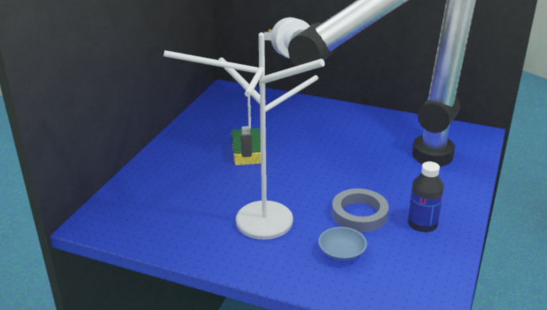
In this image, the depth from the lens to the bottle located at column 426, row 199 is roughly 1.20 meters.
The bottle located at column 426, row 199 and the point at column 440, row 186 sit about 0.04 meters from each other.
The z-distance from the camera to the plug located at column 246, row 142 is 1.02 meters.
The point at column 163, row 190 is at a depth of 1.36 meters.
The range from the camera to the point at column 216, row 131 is 1.57 meters.
